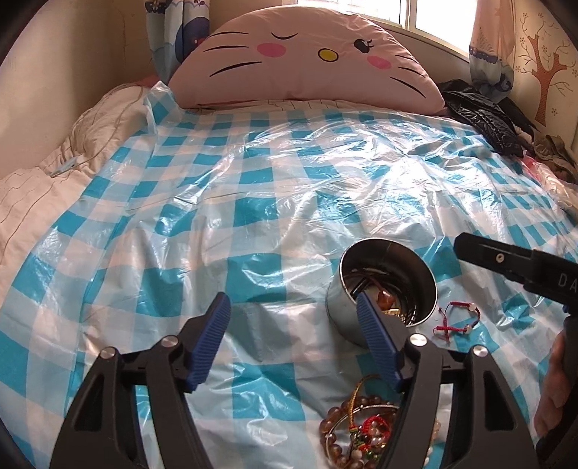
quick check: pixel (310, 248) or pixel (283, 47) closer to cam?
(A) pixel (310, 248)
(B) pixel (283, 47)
A
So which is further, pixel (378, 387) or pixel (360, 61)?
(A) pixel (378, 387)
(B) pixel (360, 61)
B
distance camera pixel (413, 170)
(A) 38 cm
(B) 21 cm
A
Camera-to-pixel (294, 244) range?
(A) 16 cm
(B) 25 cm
B
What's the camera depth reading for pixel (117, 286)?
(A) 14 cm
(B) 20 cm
B
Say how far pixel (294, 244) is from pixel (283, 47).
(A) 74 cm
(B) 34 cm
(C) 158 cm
A
